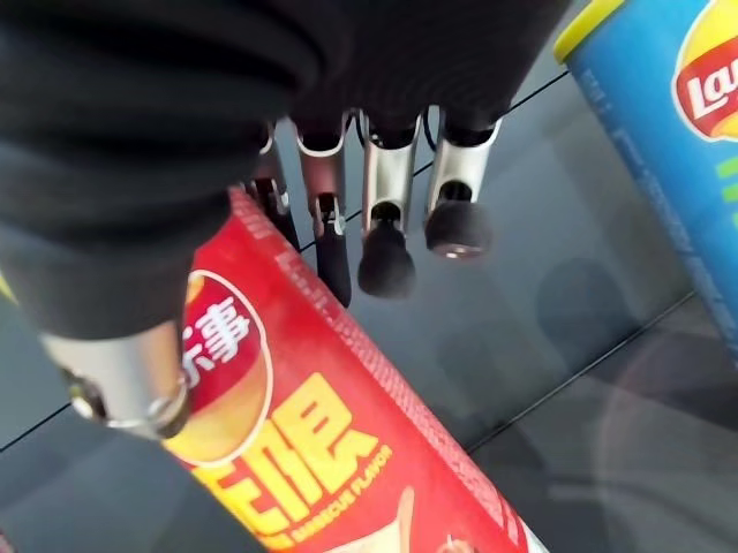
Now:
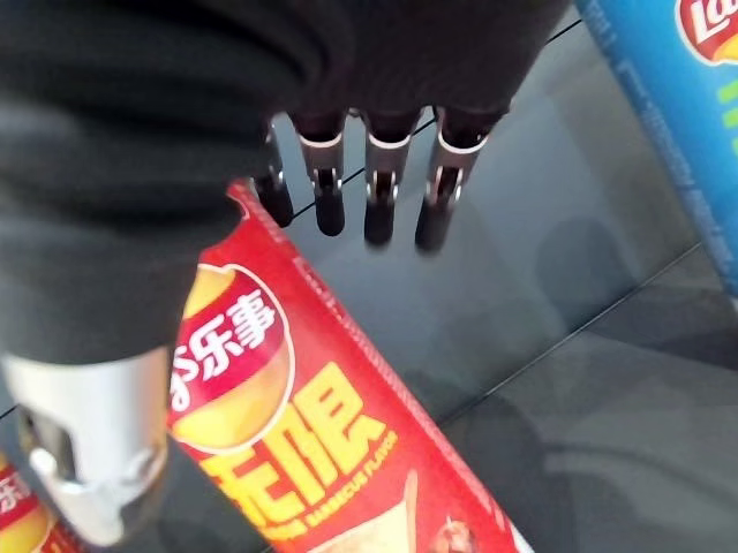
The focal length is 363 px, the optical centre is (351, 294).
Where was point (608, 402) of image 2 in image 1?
[610, 458]
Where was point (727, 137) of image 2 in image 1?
[726, 211]
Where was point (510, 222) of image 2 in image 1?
[509, 263]
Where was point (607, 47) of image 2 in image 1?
[601, 114]
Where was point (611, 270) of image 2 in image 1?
[612, 311]
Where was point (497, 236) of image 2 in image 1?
[496, 277]
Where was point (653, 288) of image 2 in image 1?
[654, 331]
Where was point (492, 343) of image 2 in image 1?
[493, 385]
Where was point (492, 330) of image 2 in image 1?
[493, 371]
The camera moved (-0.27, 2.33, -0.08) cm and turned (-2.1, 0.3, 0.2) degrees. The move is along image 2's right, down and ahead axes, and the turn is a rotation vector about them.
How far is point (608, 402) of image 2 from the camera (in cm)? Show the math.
In image 1: (610, 458)
Lens distortion: small
Without the rotation = (610, 458) rotated by (2.1, -0.3, -0.2) degrees = (604, 441)
Shift in y = 441 - 402 = 39 px
Pixels from centre = 441 - 294 = 147 px
Depth = (focal length * move down - pixels from centre * move ahead) / shift = (363 * 2.33 - 147 * (-0.08)) / 39 = (845.79 - (-11.76)) / 39 = 857.55 / 39 = 22.0 cm
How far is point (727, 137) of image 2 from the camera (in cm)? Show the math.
In image 1: (726, 211)
Lens distortion: small
Without the rotation = (726, 211) rotated by (2.1, -0.3, -0.2) degrees = (725, 196)
Shift in y = 196 - 137 = 59 px
Pixels from centre = 196 - 294 = -98 px
Depth = (focal length * move down - pixels from centre * move ahead) / shift = (363 * 2.33 - (-98) * (-0.08)) / 59 = (845.79 - 7.84) / 59 = 837.95 / 59 = 14.2 cm
